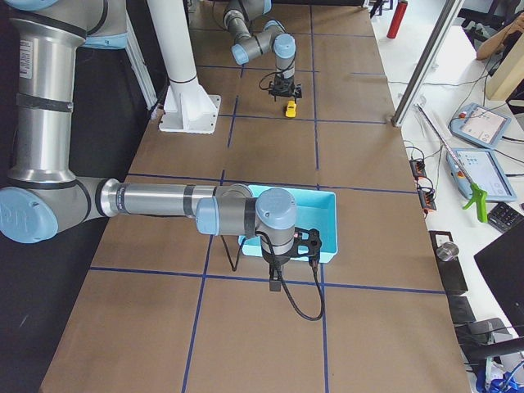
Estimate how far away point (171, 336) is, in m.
0.917
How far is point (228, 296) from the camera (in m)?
0.985
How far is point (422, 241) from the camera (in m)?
1.094
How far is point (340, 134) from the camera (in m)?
1.411
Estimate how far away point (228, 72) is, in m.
1.691
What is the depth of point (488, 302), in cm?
107.3
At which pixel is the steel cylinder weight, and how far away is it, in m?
(447, 251), 1.084 m
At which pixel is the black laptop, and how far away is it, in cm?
(501, 263), 90.4 cm
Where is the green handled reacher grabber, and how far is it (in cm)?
(479, 196), 123.1 cm
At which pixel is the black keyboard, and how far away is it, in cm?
(503, 217), 125.6 cm
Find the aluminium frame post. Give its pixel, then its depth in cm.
(418, 83), 124.5 cm
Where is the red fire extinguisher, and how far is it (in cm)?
(398, 15), 198.4 cm
